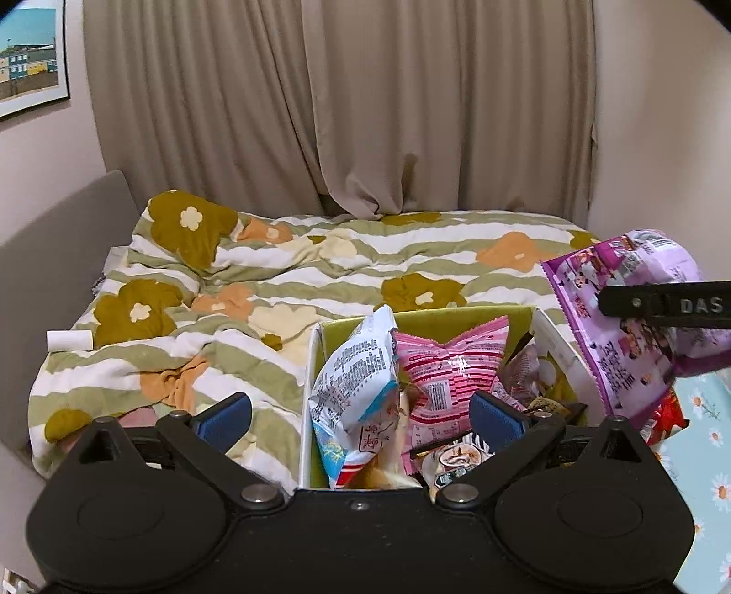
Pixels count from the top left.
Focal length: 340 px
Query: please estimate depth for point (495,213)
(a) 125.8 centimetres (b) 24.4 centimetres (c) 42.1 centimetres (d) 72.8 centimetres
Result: a
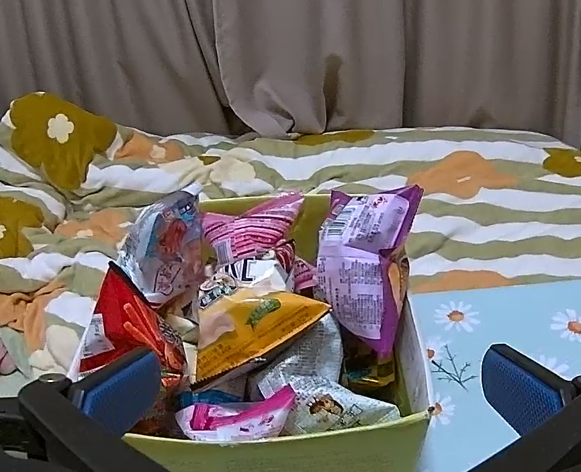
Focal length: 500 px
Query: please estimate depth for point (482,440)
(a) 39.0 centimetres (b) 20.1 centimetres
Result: a
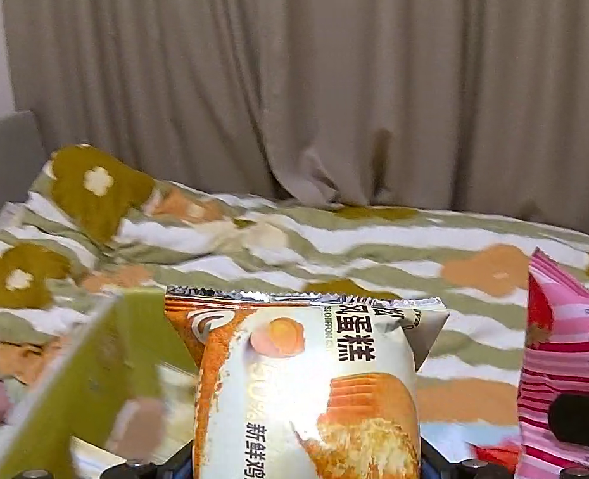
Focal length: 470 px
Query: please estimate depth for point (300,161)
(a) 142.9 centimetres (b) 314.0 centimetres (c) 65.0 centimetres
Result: a
